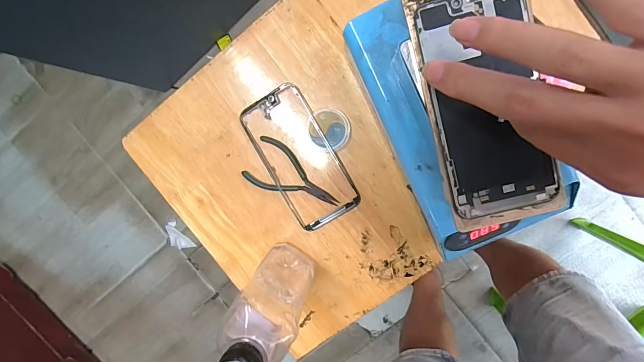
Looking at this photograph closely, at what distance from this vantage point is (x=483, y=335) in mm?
1161

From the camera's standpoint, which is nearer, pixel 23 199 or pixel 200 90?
pixel 200 90

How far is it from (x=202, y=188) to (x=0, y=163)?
45.01 inches

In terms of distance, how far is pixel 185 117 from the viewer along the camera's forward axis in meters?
0.411

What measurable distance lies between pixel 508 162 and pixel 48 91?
1.348 metres

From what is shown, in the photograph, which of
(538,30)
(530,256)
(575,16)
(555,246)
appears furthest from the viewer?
(555,246)

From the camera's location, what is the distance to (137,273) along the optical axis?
121.0cm

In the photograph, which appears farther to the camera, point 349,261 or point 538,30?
point 349,261

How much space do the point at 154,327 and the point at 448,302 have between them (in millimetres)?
1000

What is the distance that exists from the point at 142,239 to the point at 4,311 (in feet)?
1.503

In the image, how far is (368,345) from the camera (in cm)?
120.2

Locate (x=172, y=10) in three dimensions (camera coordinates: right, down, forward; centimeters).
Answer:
(-38.0, -43.6, 91.6)

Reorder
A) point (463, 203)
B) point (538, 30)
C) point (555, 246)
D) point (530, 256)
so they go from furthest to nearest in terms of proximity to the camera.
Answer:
point (555, 246) > point (530, 256) > point (463, 203) > point (538, 30)

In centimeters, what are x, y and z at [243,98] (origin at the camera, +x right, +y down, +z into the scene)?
(-8.7, -9.2, 40.2)

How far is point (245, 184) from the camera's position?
0.415 meters

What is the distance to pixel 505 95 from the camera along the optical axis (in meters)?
0.179

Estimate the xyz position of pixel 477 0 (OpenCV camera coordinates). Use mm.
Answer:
(107, -124, 247)

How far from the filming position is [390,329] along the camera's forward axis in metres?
1.184

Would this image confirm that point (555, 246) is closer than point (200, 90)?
No

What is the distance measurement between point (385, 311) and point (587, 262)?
0.632 metres

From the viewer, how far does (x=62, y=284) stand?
1254 millimetres

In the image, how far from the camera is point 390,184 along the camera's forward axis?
40.6cm

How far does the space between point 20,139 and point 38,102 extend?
0.129m
